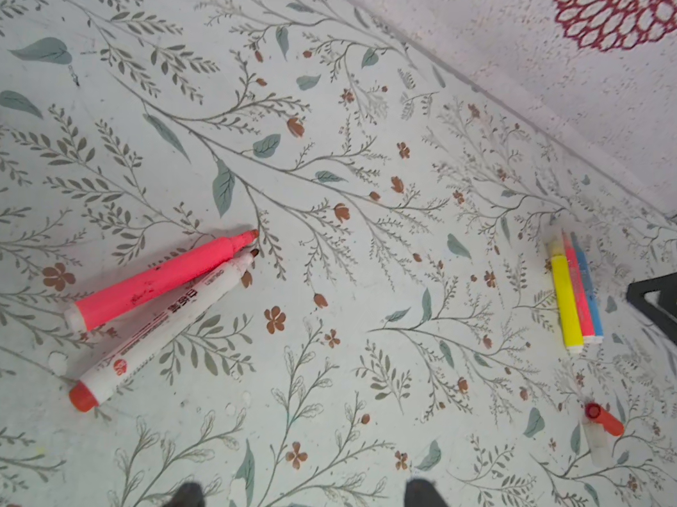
> If this scene were split into depth-ordered layers for compositing, would the layer for the small red tubular cap at pixel 603,418 sit above the layer for the uncapped coral-pink highlighter at pixel 157,280?
no
> Would a line sliding down from the top of the photo reach the uncapped coral-pink highlighter at pixel 157,280 before the small red tubular cap at pixel 603,418?
yes
> Would shoving the uncapped coral-pink highlighter at pixel 157,280 rightward bring it closer to the middle of the picture?
yes
